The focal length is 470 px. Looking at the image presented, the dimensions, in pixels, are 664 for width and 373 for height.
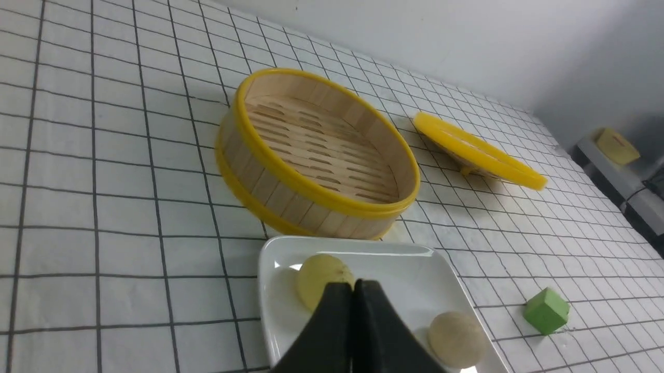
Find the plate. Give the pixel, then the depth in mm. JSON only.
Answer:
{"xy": [404, 270], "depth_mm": 500}

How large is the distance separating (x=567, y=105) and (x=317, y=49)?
75.2cm

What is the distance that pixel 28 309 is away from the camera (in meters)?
0.301

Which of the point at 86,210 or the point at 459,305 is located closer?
the point at 86,210

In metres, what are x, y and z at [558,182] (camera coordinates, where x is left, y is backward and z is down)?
(-0.470, -0.989, -0.021)

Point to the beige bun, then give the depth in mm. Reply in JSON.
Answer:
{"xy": [457, 340], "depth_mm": 415}

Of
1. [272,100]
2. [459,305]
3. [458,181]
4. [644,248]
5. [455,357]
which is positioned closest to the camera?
[455,357]

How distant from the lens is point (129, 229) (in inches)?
14.88

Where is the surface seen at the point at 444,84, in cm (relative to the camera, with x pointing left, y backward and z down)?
(-25.1, -107.0, -24.6)

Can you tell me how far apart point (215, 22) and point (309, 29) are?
221mm

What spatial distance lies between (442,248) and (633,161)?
39.18 inches

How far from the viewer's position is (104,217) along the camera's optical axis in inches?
14.72

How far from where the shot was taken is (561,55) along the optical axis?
109.3 cm

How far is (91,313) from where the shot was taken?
0.319m

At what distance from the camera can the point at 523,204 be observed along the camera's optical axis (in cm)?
82.0

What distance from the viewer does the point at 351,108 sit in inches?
23.35

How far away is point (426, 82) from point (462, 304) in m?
0.639

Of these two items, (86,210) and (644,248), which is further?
(644,248)

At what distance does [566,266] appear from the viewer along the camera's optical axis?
731 mm
